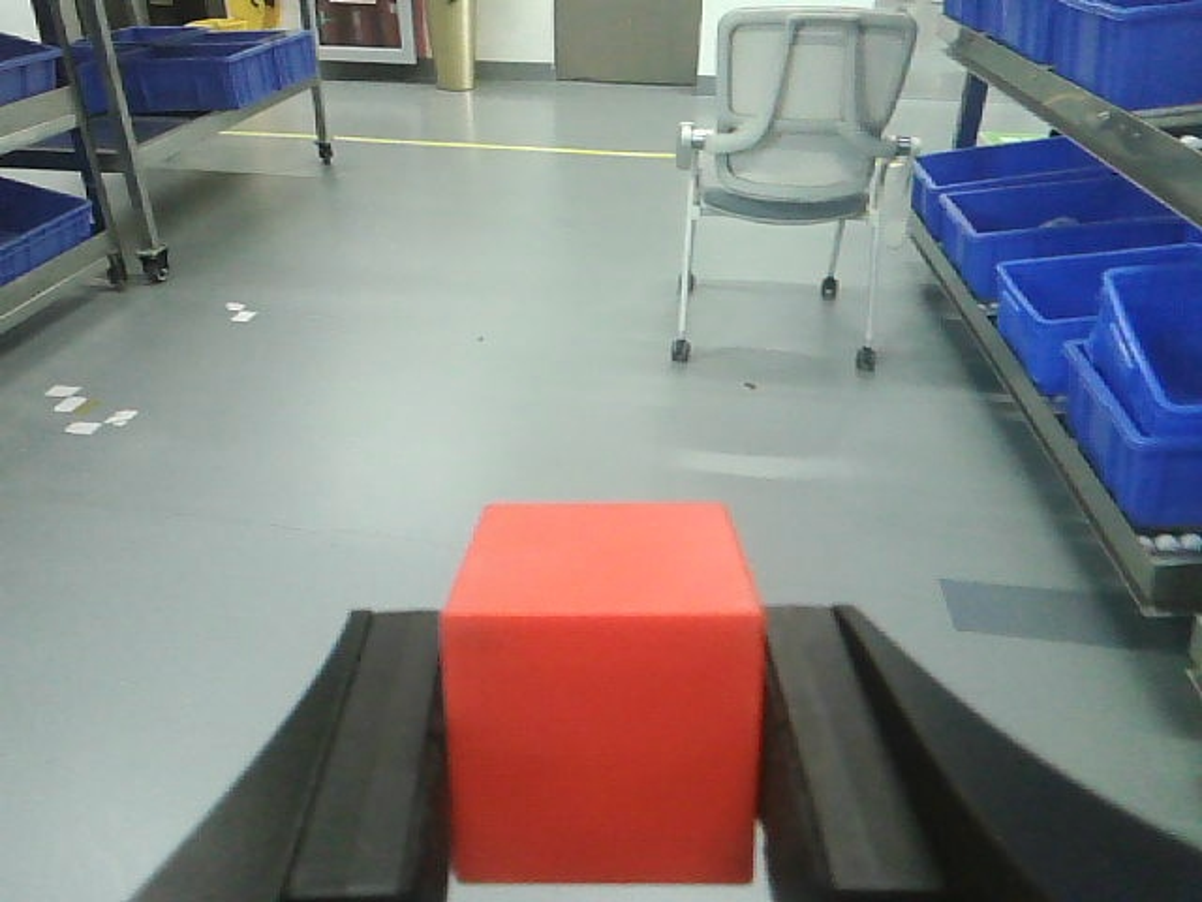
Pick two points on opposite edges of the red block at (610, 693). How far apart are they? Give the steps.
Actual size ≈ 3.3 cm
Edge pixels: (446, 693), (761, 693)
Size in pixels = 761 - 446 = 315 px
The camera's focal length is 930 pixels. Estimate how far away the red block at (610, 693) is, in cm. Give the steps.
Depth = focal length × actual size / size in pixels = 930 × 3.3 / 315 = 9.7 cm
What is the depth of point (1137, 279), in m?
1.471
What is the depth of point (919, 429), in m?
2.058
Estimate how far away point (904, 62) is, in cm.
198.6
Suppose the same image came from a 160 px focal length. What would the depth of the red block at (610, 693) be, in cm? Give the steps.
Depth = focal length × actual size / size in pixels = 160 × 3.3 / 315 = 1.7 cm
